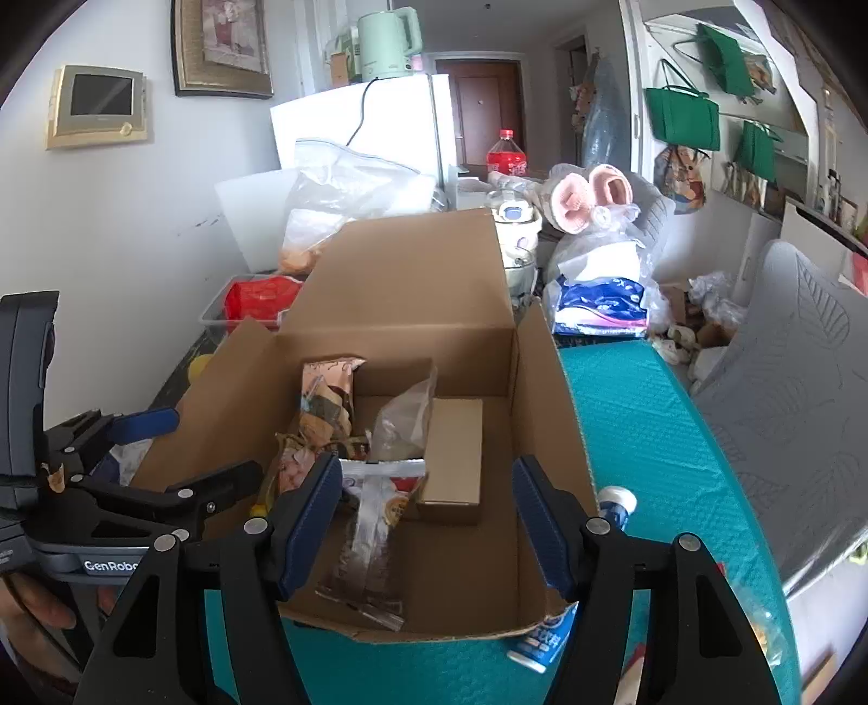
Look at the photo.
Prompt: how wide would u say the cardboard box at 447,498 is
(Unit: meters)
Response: 0.042 m

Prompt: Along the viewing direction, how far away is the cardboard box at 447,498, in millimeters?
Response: 214 mm

